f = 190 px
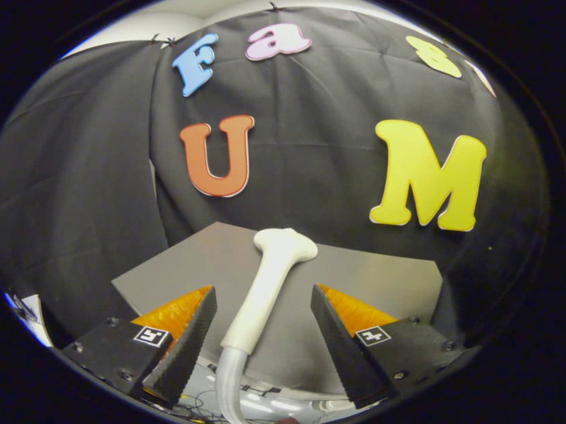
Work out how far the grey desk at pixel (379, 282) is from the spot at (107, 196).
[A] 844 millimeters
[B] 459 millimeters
[A] 844 millimeters
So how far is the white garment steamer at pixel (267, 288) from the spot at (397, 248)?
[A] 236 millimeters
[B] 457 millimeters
[B] 457 millimeters
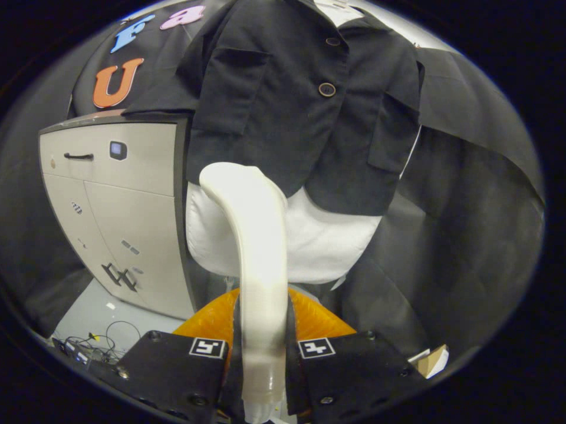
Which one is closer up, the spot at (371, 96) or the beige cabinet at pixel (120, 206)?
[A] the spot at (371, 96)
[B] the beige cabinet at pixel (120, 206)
[A] the spot at (371, 96)
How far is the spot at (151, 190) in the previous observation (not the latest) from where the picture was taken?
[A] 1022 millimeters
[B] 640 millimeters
[B] 640 millimeters
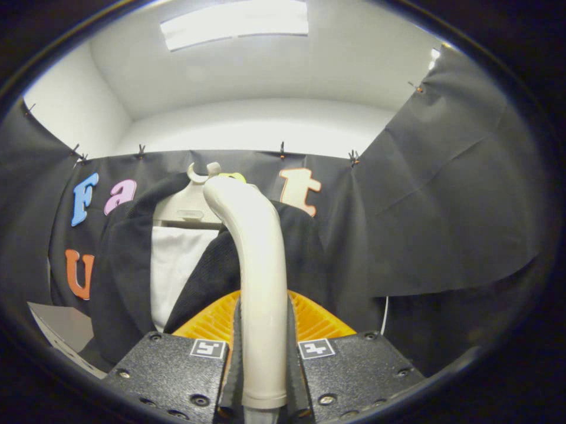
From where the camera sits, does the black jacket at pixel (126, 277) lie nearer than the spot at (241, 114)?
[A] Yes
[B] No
[A] Yes
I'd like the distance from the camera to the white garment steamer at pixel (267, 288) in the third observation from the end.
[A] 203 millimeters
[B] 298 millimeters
[A] 203 millimeters
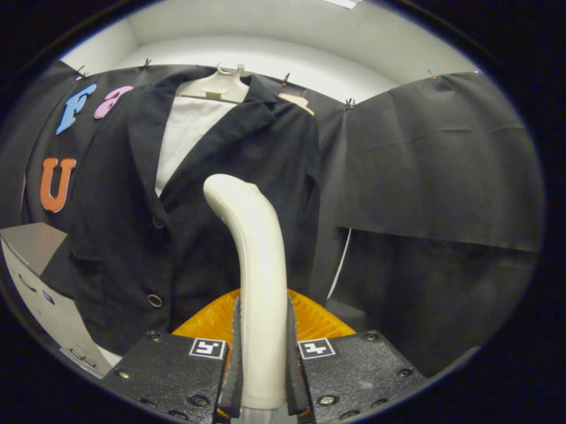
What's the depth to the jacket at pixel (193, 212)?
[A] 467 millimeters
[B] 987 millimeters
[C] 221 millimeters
[C] 221 millimeters
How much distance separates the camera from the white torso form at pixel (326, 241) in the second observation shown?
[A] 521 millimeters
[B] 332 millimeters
[B] 332 millimeters
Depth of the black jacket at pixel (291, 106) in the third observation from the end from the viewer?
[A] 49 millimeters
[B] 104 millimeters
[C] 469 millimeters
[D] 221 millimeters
[D] 221 millimeters
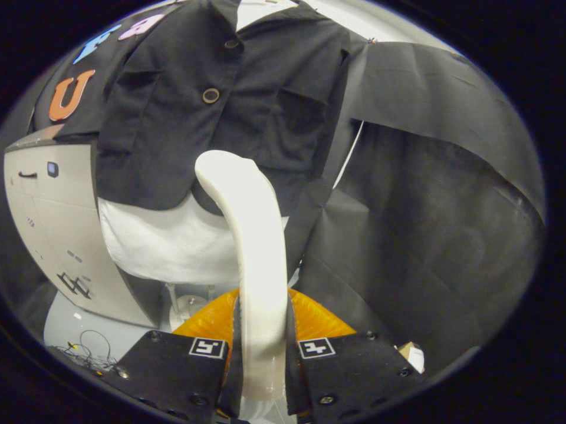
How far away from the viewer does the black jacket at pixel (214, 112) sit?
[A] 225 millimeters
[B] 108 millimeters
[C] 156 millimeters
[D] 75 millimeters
[A] 225 millimeters
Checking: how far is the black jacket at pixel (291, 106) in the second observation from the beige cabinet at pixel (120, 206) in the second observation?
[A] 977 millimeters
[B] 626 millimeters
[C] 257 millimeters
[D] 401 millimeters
[D] 401 millimeters
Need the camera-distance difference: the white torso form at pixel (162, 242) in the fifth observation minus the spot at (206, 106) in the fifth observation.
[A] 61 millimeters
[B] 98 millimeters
[A] 61 millimeters
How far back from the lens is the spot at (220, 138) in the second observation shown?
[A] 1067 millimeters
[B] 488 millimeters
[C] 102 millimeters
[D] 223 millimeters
[D] 223 millimeters
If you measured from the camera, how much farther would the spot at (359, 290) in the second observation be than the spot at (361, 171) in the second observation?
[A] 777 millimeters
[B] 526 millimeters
[A] 777 millimeters
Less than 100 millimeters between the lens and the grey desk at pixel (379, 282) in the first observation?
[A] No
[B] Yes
[A] No
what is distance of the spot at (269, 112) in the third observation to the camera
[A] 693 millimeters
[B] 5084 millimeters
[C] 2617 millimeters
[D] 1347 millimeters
[D] 1347 millimeters
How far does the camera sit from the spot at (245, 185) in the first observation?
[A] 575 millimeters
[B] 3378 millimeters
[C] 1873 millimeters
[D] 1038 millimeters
[A] 575 millimeters
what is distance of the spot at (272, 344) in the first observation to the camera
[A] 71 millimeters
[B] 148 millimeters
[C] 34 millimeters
[B] 148 millimeters
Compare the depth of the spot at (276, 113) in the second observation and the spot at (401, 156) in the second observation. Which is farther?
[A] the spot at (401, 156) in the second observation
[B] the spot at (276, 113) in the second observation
[A] the spot at (401, 156) in the second observation
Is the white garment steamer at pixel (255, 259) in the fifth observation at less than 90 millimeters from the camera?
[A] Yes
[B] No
[B] No
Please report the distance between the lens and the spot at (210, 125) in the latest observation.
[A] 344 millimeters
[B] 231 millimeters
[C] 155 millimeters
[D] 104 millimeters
[B] 231 millimeters
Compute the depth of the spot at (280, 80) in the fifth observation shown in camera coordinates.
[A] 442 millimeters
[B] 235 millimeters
[B] 235 millimeters
